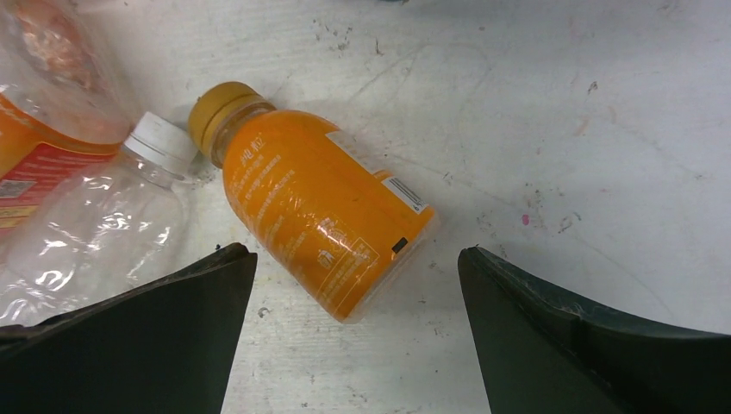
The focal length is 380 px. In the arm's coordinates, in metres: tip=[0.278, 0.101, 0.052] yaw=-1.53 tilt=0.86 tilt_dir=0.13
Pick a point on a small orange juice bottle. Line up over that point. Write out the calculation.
Small orange juice bottle: pixel (334, 215)
Where the gripper would land: (355, 252)
Gap right in the image: about -0.006 m
Gap up in the image: about 0.015 m
Image right, in the arm's axes = (cos(yaw), sin(yaw)) = (cos(-1.53), sin(-1.53)) = (0.041, -0.999)
Image up, in the arm's axes = (-sin(yaw), cos(yaw)) = (0.999, 0.041)
Move = gap right * image right + gap up * image up = -0.006 * (0.041, -0.999) + 0.015 * (0.999, 0.041) = (0.015, 0.007) m
New position = tip + move = (0.278, 0.101) + (0.015, 0.007) = (0.293, 0.108) m
Length of the move = sqrt(0.015^2 + 0.007^2) = 0.017 m
Lined up before moving (within 0.02 m)? 0.017 < 0.02, so yes
